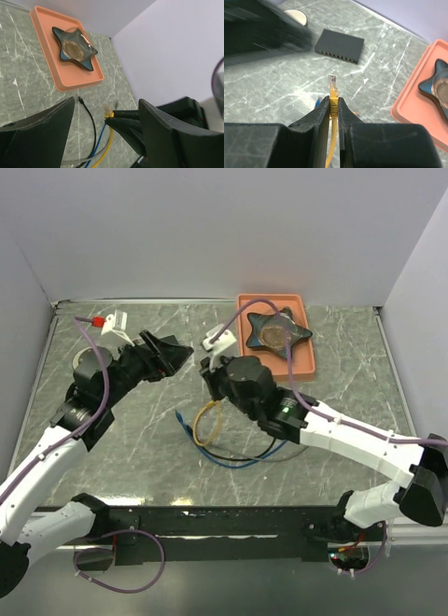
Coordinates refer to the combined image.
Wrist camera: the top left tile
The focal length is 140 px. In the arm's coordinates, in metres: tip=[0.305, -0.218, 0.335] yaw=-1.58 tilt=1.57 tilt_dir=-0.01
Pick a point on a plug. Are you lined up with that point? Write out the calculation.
Plug: pixel (108, 113)
Spot straight below the gripper: (16, 151)
Offset right in the image ≈ 0.043 m
Offset up in the image ≈ 0.017 m
Image right, in the arm's axes = (cos(yaw), sin(yaw)) = (cos(-1.58), sin(-1.58)) = (-0.009, -1.000)
Image up, in the arm's axes = (-sin(yaw), cos(yaw)) = (1.000, -0.009)
Move = offset right · image right + offset up · image up = 0.043 · (-0.009, -1.000) + 0.017 · (1.000, -0.009) = (0.017, -0.043) m
Goal = tip + move = (0.305, -0.218) + (0.017, -0.043) = (0.322, -0.261) m
Length of the move = √(0.017² + (-0.043)²) = 0.046 m
Lined up (within 0.02 m)? 0.046 ≥ 0.02, so no
